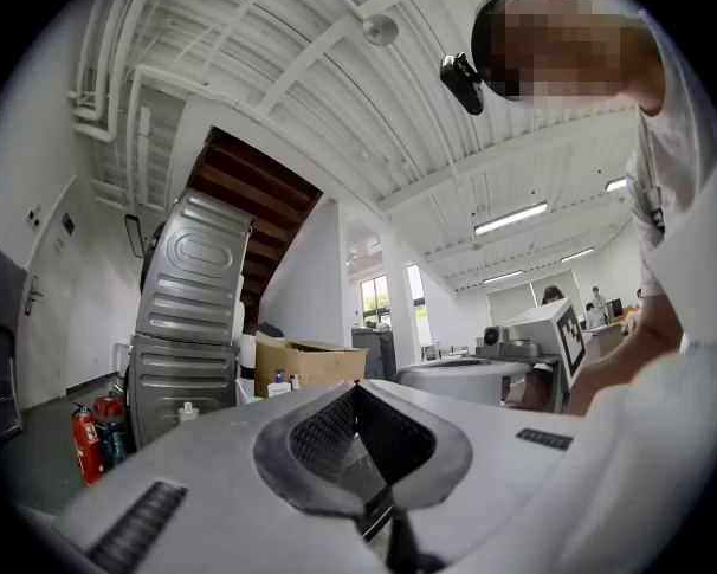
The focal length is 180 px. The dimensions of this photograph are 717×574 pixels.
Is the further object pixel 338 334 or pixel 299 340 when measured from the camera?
pixel 299 340

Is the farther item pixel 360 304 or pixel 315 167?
pixel 360 304

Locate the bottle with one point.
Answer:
(277, 385)

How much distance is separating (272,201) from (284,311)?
127.2 centimetres

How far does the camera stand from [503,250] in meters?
3.667

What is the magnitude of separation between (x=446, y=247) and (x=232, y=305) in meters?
3.841

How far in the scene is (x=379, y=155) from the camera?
1.640 metres

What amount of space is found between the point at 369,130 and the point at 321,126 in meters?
0.454

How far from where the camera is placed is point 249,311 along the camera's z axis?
249.8 centimetres

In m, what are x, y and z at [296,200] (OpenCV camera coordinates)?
(-0.706, -0.992, 1.859)

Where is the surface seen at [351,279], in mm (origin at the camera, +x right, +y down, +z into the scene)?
(-178, -195, 4867)

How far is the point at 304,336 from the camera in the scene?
168.8 centimetres

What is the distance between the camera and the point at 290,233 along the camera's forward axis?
208.2 centimetres

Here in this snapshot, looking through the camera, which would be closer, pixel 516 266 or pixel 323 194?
pixel 323 194

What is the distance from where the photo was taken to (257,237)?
1.923 m

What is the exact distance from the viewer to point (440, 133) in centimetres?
120.0

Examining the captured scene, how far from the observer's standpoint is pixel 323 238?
74.36 inches

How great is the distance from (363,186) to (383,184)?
259mm
